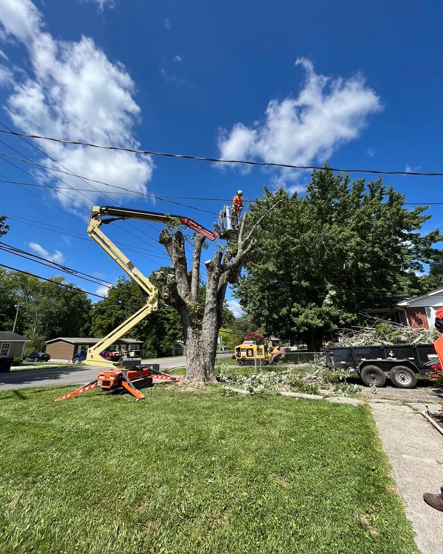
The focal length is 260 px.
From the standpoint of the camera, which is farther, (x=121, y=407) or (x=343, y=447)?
(x=121, y=407)

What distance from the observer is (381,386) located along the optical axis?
9.98m

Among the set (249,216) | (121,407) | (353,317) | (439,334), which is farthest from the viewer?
(353,317)

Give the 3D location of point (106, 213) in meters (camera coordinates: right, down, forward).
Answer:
(-4.67, -2.61, 10.38)

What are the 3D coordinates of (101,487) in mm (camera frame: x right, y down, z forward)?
(-1385, 2433, 2949)

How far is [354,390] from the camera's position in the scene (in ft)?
29.3

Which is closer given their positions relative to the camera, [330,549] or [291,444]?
[330,549]

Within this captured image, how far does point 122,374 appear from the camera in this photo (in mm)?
8328

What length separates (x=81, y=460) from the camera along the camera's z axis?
3.63m

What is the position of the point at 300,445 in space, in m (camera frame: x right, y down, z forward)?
(1.28, 2.73, 4.13)

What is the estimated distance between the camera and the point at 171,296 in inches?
395

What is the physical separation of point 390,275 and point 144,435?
2204 centimetres

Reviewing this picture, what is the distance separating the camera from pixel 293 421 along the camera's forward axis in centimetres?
539

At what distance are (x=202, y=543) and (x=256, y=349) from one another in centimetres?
1862

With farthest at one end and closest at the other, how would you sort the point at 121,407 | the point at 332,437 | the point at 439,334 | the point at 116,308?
the point at 116,308 > the point at 439,334 > the point at 121,407 > the point at 332,437

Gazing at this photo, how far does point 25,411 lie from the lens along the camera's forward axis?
6.50 metres

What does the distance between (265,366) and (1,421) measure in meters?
15.1

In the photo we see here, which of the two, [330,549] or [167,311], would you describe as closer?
[330,549]

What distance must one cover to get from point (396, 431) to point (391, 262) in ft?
62.3

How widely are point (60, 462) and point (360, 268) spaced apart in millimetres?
19121

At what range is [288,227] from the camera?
19453 mm

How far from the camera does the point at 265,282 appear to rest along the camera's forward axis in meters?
20.4

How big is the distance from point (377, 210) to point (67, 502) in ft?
80.9
